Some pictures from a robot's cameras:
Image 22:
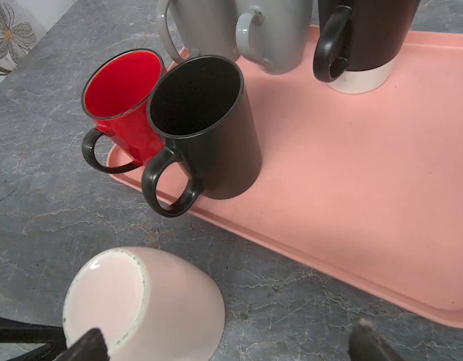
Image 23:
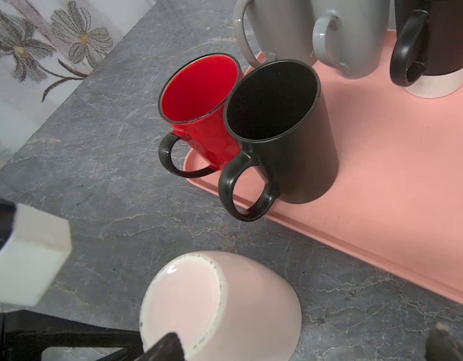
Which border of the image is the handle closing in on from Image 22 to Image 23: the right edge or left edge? Right edge.
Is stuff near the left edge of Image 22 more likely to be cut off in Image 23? No.
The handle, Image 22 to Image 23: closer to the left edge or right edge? Right edge.
